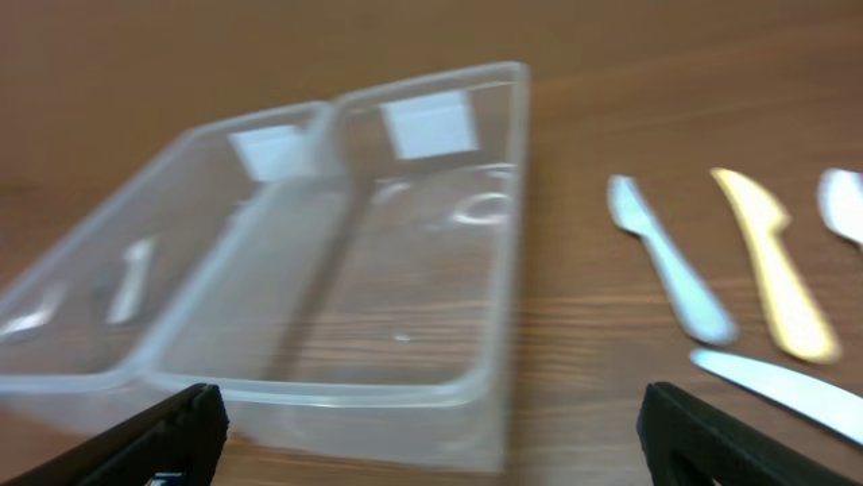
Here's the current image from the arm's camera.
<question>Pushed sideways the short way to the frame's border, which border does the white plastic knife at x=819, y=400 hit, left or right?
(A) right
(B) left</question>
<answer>A</answer>
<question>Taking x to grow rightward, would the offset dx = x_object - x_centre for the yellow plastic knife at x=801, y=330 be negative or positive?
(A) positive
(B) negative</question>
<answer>A</answer>
